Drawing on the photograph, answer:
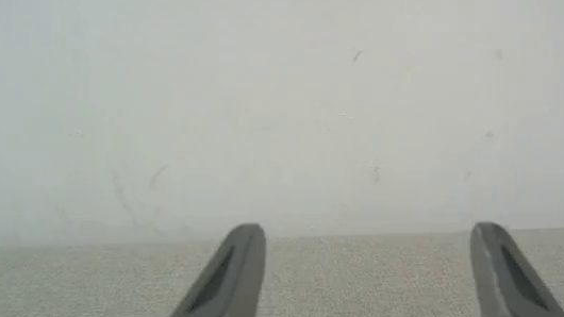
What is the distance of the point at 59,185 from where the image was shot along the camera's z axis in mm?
577

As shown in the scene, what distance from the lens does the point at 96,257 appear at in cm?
41.3

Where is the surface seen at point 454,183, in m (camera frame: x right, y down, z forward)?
(0.195, 0.028, 0.572)

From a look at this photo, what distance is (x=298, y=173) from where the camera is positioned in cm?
56.9

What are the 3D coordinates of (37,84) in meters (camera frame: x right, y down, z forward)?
(-0.221, -0.067, 0.536)

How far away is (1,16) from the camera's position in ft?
1.685

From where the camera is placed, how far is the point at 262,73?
528mm

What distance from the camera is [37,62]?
0.528m

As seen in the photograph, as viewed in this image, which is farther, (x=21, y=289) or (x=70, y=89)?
(x=70, y=89)

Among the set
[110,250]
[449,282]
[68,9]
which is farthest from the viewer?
[68,9]

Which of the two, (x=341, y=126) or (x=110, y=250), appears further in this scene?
(x=341, y=126)

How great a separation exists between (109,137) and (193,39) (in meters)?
0.130

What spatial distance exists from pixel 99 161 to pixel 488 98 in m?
0.405

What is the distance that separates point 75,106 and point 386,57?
0.990 feet

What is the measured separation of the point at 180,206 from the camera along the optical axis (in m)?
0.585

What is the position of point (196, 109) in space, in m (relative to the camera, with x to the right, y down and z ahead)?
(-0.081, -0.047, 0.543)

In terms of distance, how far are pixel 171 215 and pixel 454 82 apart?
33.2cm

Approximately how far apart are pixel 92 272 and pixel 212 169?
7.89 inches

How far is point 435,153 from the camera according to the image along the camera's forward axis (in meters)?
0.559

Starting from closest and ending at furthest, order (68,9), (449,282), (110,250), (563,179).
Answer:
(449,282)
(110,250)
(68,9)
(563,179)

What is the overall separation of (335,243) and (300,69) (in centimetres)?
19.0

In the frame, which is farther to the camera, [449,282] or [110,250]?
[110,250]

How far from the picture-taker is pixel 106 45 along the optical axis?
0.522 m
